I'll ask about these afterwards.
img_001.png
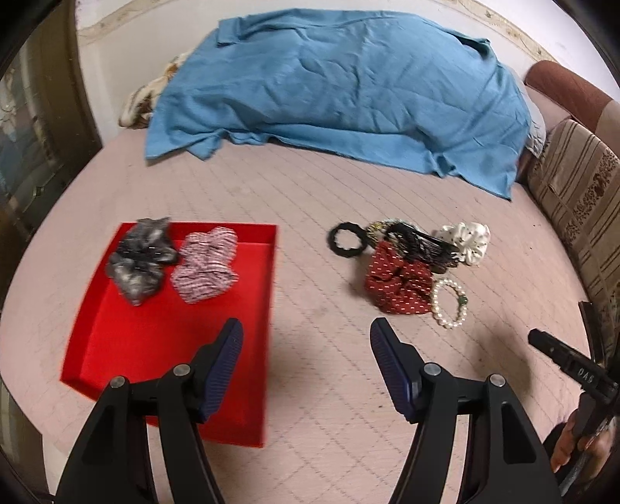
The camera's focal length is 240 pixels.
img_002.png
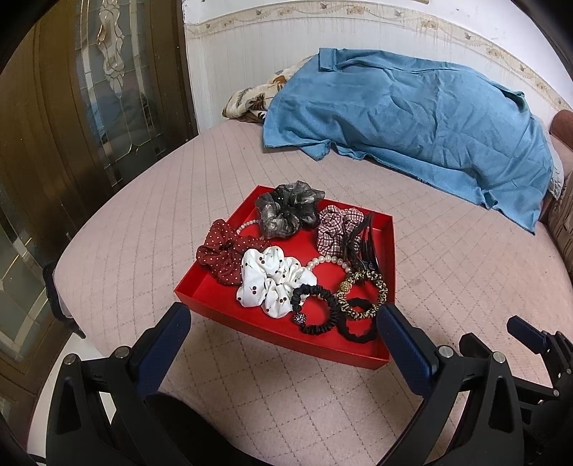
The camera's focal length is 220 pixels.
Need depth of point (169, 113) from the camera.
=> 0.852 meters.
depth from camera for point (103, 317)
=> 0.226 meters.
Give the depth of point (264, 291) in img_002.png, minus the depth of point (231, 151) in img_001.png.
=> -0.224 meters.
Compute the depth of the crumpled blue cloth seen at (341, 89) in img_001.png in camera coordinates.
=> 0.393 meters.
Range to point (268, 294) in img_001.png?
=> 0.250 meters.
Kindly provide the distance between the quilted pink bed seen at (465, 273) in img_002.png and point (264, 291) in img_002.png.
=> 0.335 meters.
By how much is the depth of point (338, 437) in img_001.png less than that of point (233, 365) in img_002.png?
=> 0.027 meters.
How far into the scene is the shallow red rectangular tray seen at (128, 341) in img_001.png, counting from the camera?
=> 0.199 meters.
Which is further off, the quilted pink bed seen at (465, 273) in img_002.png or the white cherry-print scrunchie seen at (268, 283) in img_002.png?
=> The quilted pink bed.
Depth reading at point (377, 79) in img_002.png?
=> 0.514 meters.
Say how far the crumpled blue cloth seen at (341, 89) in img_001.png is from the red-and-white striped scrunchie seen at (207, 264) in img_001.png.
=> 0.423 meters.
